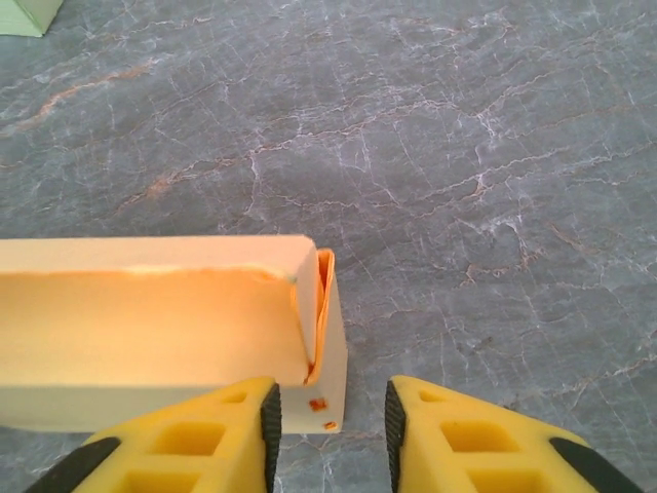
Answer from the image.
Operator: am i left of the pale green box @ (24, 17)
[A] No
[B] Yes
Robot: A
Operator: What distance along the pointing axis separates the jaws from the pale green box?
[A] 0.265 m
[B] 0.576 m
Robot: A
